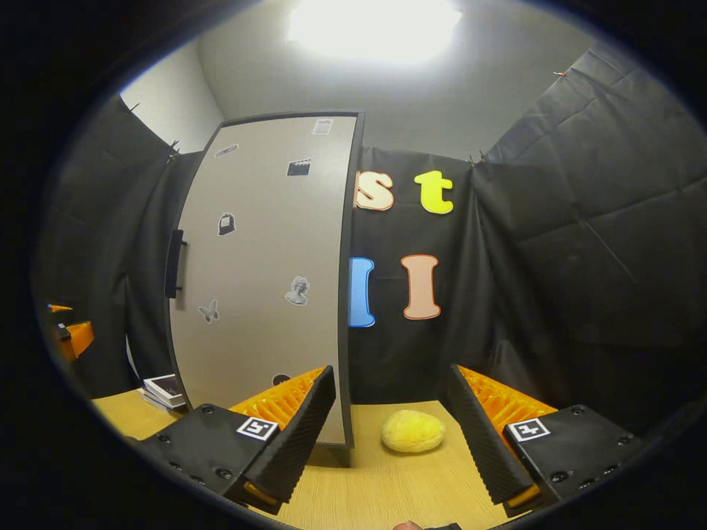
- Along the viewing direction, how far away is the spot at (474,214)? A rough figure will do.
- approx. 99 cm
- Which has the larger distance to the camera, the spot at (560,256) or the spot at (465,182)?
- the spot at (465,182)
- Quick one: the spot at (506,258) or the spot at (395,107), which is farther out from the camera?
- the spot at (395,107)
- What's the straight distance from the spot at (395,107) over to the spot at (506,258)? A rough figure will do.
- approx. 128 cm
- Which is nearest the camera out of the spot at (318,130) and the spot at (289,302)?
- the spot at (289,302)
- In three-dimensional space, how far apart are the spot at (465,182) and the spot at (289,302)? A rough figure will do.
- approx. 110 cm
